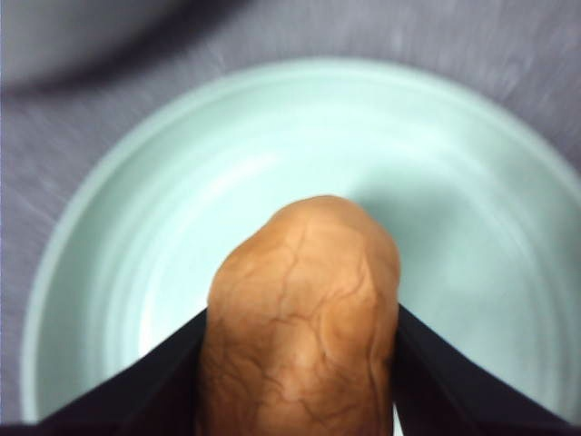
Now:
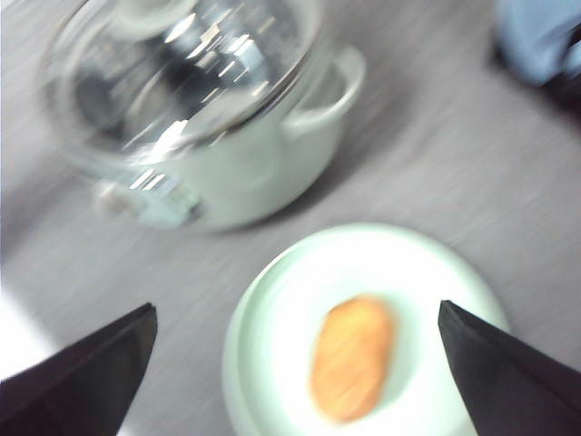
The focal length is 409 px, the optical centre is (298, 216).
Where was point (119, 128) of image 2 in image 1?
out of view
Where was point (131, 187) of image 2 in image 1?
out of view
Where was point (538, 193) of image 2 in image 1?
out of view
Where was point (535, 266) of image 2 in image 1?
out of view
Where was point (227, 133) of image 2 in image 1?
out of view
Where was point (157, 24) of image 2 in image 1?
out of view
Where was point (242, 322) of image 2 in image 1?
[59, 292]
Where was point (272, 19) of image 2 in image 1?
out of view
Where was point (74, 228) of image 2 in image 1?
out of view
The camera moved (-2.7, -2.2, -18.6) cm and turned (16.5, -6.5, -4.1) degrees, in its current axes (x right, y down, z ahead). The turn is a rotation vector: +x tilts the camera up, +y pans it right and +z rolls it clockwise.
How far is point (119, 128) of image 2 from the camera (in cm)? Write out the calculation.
Match in image 1: out of view, so can't triangulate
Estimated depth ≈ 40.3 cm
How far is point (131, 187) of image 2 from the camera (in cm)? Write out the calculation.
Match in image 1: out of view, so can't triangulate
Estimated depth ≈ 30.9 cm
